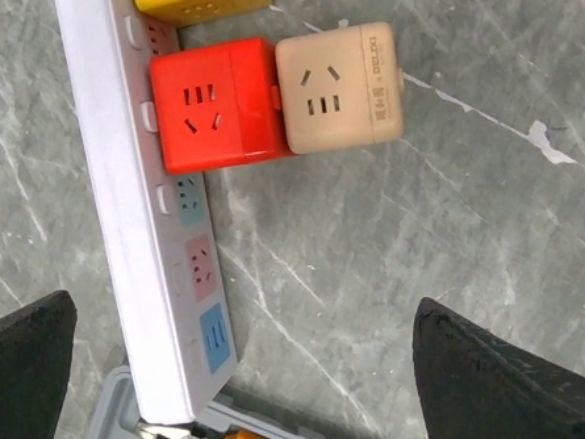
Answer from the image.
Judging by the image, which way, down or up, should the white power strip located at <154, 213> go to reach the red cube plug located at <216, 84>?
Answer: up
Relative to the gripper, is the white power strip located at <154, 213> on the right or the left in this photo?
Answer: left
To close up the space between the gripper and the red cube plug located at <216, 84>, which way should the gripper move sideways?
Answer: left
